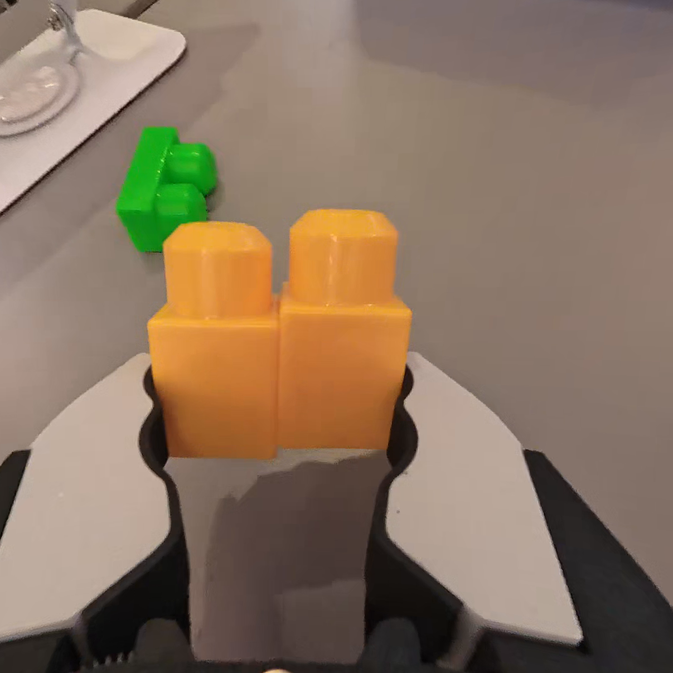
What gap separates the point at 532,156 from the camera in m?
0.25

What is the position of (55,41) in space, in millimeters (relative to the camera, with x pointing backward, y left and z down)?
(-400, 251, -255)

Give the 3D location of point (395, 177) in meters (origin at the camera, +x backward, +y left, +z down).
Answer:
(-0.259, -0.028, -0.082)

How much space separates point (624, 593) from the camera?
65 mm

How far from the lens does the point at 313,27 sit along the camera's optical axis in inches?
13.83

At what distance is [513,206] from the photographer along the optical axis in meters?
0.24

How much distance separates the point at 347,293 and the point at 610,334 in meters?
0.14

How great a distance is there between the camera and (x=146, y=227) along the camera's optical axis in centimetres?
23.5

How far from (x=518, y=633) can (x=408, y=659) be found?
0.63 inches

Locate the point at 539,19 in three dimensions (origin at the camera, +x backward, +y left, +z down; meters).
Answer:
(-0.313, -0.117, -0.186)

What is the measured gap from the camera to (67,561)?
0.06 m

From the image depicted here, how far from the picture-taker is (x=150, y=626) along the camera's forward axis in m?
0.05

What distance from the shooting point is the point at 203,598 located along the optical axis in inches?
6.01

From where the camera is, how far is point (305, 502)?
0.17 m
